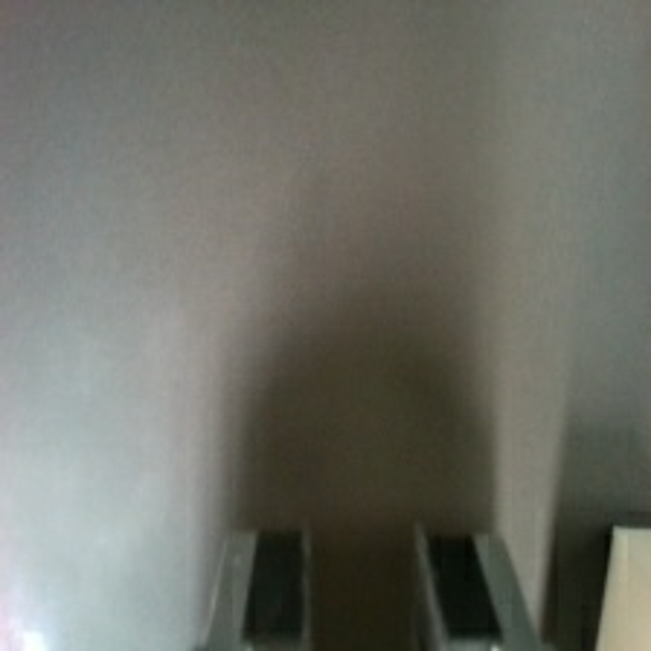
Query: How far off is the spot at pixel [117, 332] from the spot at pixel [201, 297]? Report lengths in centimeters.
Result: 2.2 cm
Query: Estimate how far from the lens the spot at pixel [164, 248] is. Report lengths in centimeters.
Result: 11.4 cm
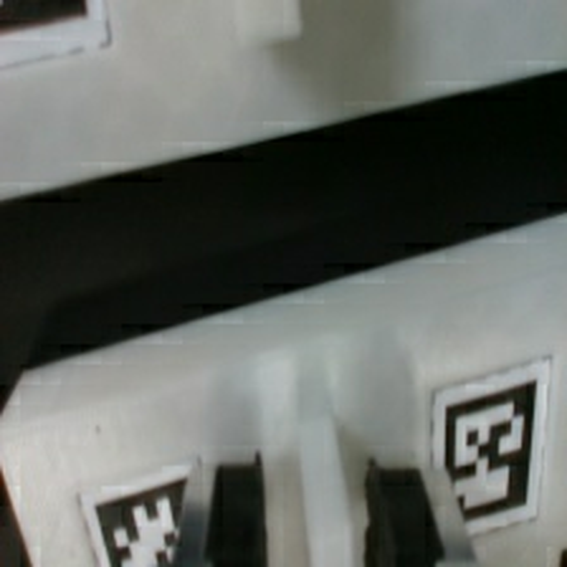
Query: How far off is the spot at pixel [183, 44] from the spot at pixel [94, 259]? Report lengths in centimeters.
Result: 3.6 cm
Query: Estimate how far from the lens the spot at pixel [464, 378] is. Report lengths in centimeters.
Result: 8.4 cm
